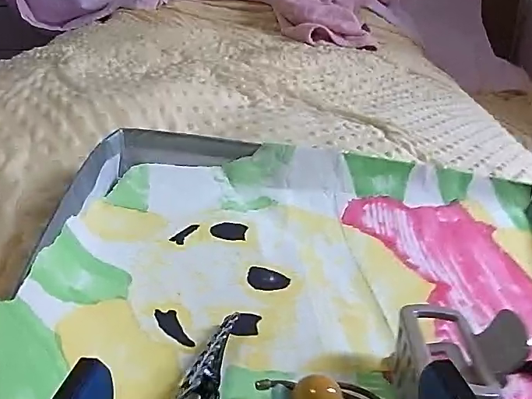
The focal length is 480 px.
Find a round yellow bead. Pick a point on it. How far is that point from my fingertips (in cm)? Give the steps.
Where the fingertips would meet: at (265, 365), depth ≈ 13.1 cm
Round yellow bead: at (314, 398), depth ≈ 15.9 cm
Forward = object depth - fingertip depth = 15.9 - 13.1 = 2.8 cm
Right of the fingertips ≈ 1.7 cm
Down from the fingertips ≈ 2.0 cm
Straight-line distance = sqrt(forward^2 + right^2 + down^2) = sqrt(2.8^2 + 1.7^2 + 2.0^2) = 3.8 cm
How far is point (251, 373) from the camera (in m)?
0.191
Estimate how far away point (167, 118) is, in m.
0.412
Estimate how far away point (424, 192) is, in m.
0.351
